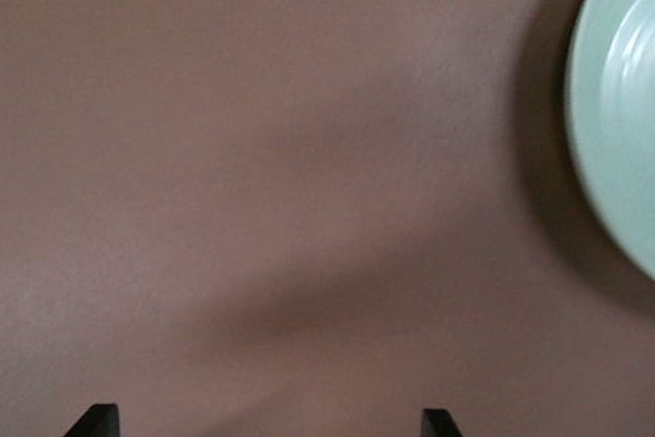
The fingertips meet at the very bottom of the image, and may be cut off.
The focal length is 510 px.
With the gripper as reference, the mint green plate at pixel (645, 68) sits to the right.
To be level with the mint green plate, the gripper must still advance 8.2cm.
For pointing at the mint green plate, the required shift in the wrist image is up.
